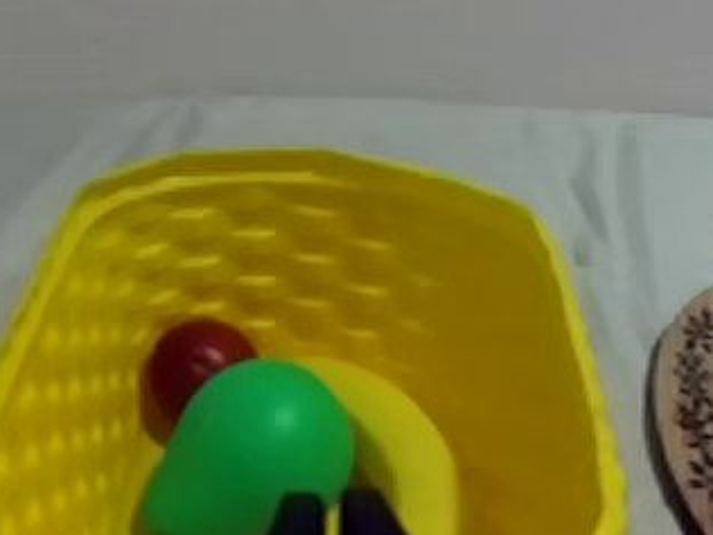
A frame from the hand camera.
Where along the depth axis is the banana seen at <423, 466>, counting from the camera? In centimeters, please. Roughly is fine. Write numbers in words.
Thirty-four centimetres.
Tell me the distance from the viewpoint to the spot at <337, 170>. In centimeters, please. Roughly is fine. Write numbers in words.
Thirty-eight centimetres.
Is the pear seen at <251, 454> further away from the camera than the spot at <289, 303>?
No.
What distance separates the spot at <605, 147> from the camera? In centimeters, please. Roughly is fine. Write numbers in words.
Sixty-four centimetres.
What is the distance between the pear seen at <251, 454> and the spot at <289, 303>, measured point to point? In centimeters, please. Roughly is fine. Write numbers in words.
Eleven centimetres.
